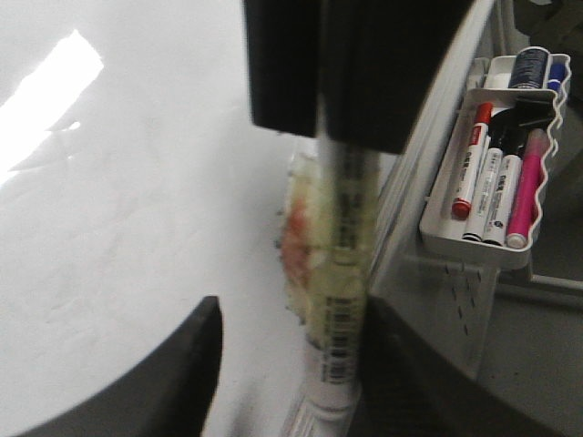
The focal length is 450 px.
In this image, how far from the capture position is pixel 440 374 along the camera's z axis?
8.0 centimetres

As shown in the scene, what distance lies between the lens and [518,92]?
1.500 ft

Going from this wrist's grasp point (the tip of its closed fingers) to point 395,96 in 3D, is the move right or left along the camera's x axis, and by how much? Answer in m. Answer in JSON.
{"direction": "right", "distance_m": 0.020}

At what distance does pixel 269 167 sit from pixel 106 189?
0.072m

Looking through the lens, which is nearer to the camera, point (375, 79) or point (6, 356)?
point (375, 79)

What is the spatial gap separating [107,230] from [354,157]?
11.9 cm

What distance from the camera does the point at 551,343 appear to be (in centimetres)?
88.8

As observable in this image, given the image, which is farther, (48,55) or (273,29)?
(48,55)

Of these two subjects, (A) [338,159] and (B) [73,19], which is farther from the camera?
(B) [73,19]

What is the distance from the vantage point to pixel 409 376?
0.079 m

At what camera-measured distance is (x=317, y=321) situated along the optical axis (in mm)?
111

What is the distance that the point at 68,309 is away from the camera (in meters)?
0.160

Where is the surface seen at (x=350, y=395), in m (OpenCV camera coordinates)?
(0.015, 0.052, 0.120)

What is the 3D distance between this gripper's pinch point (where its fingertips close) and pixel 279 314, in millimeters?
69

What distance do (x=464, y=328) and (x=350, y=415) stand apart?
1.613ft

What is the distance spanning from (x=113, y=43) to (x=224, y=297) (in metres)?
0.130

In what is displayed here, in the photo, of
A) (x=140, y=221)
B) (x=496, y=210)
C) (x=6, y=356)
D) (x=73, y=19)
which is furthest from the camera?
(x=496, y=210)

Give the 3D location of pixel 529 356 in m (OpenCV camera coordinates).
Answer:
(0.464, 0.305, 0.886)

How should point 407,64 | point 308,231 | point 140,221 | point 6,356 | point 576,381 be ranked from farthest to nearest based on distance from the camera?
point 576,381, point 140,221, point 6,356, point 308,231, point 407,64

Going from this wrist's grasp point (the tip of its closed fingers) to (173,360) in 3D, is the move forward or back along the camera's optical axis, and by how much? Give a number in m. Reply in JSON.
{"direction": "back", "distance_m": 0.036}

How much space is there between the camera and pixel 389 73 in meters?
0.080

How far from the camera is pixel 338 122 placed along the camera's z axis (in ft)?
0.282

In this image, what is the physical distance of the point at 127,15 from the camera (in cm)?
22.1

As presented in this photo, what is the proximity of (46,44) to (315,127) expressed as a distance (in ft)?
0.533

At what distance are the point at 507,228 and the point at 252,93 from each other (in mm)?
335

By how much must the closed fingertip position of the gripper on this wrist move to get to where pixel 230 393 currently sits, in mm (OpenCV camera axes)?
(-22, 38, 50)

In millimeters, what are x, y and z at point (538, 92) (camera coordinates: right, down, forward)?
(244, -107, 448)
